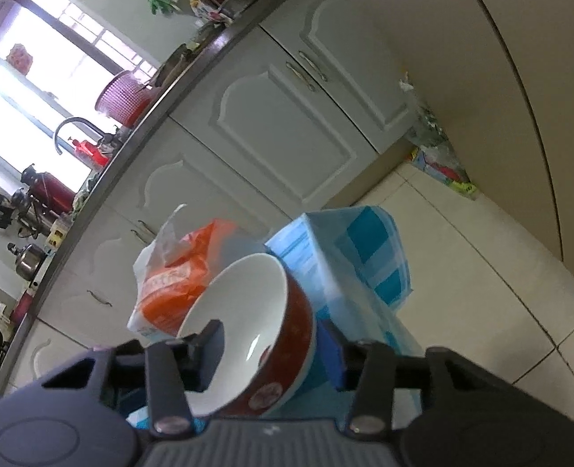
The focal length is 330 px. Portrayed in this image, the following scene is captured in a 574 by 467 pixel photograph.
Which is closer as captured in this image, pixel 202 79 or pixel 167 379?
pixel 167 379

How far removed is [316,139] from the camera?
41.82 inches

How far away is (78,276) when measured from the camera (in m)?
1.166

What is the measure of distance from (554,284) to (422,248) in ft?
1.331

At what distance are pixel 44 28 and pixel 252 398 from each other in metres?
1.905

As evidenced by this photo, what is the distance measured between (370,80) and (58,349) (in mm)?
1710

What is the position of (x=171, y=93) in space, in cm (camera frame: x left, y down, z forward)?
(34.2, -42.7, 90.0)

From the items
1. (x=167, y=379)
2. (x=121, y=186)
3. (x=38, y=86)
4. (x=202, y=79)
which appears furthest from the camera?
(x=38, y=86)

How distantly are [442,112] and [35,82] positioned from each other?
5.976 ft

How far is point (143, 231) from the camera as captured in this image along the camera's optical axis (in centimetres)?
112.0

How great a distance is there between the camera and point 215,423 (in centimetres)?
5.3

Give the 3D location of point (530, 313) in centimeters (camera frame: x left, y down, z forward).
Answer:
(-52.3, 16.3, 55.5)

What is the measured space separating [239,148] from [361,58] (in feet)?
1.607

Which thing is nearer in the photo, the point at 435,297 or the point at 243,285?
the point at 243,285

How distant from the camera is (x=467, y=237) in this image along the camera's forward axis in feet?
2.597

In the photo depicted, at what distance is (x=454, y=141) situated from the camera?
702 millimetres

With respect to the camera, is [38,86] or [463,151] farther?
[38,86]

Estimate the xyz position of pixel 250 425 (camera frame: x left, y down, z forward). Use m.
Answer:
(0.006, 0.035, 0.053)

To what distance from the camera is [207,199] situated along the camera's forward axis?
1.105m

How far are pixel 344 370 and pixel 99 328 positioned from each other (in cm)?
156.4

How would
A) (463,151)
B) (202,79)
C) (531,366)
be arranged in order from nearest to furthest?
(531,366) < (463,151) < (202,79)

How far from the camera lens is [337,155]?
1106 mm

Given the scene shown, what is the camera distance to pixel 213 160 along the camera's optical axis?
1.039 m
